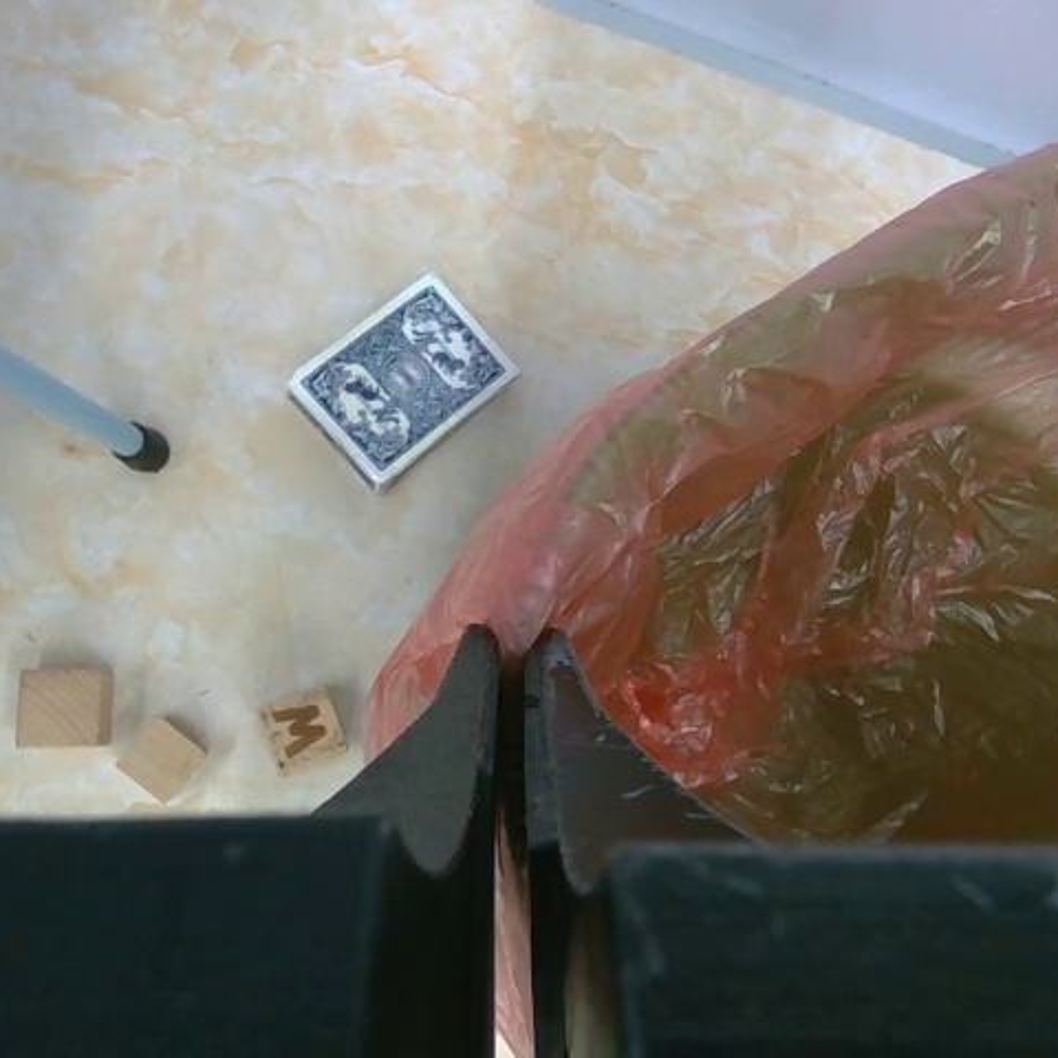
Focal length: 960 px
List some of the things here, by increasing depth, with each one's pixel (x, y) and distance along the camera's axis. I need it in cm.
1. wooden block: [56, 706], 36.8 cm
2. wooden block: [164, 757], 37.9 cm
3. wooden block: [305, 730], 38.8 cm
4. deck of cards: [419, 366], 44.6 cm

